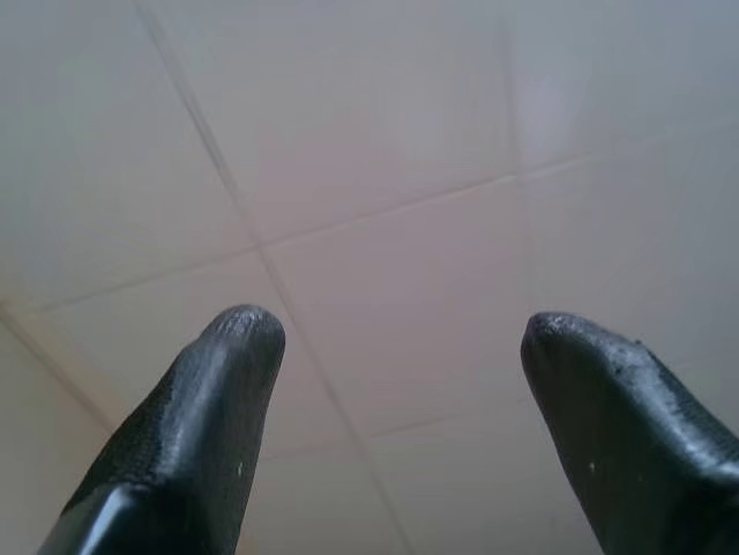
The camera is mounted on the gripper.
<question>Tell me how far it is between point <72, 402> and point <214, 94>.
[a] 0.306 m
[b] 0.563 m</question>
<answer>a</answer>
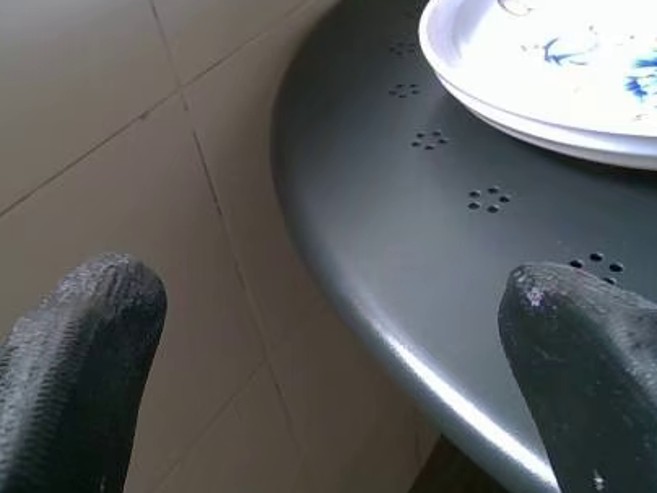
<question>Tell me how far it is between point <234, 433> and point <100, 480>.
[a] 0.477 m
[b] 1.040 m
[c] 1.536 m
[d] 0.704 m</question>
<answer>a</answer>
